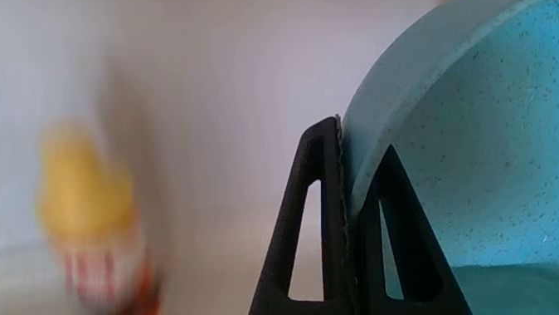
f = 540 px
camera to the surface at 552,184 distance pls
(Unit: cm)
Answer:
16.9cm.
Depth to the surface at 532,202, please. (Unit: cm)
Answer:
17.1cm.
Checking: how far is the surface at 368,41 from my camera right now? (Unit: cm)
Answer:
35.9cm.
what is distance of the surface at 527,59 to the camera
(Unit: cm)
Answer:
15.2cm.
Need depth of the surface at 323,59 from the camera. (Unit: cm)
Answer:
35.7cm.
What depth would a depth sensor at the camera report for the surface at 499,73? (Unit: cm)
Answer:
15.5cm.
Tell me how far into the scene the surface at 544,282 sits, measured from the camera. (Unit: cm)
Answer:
17.4cm.
